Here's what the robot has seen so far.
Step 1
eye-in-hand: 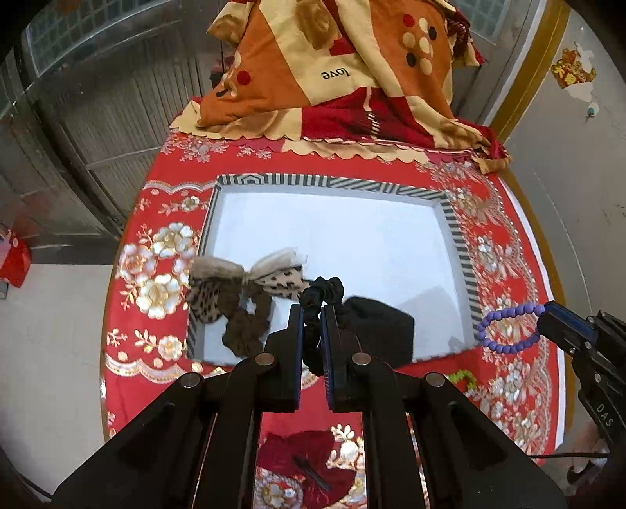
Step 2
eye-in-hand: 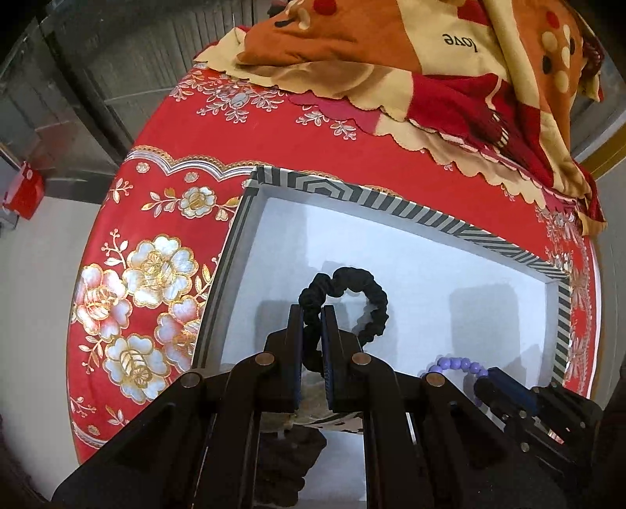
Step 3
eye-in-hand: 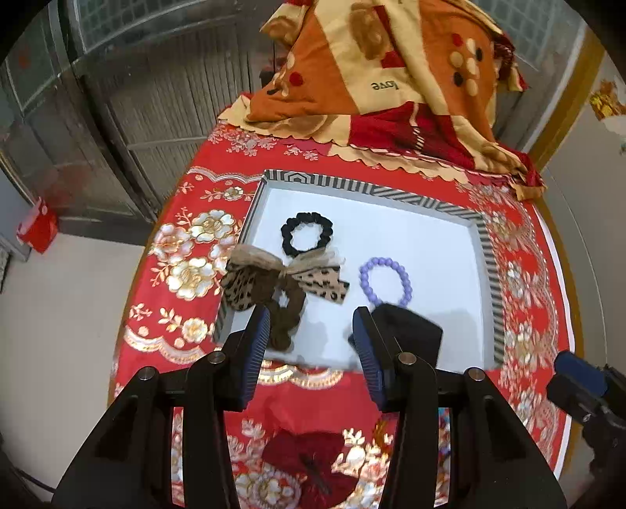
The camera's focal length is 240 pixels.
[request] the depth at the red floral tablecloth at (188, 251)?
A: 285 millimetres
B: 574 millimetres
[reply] A
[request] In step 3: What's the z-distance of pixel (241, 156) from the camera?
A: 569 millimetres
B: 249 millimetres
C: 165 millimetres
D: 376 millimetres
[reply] D
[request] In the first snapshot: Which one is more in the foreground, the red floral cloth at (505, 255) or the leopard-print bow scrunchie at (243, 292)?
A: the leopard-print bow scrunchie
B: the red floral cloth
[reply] A
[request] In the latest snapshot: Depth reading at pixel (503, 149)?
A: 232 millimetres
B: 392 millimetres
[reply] B
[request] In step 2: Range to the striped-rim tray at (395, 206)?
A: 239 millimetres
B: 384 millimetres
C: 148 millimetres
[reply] C
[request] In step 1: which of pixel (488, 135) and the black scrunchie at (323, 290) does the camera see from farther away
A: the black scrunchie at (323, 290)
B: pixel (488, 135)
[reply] B
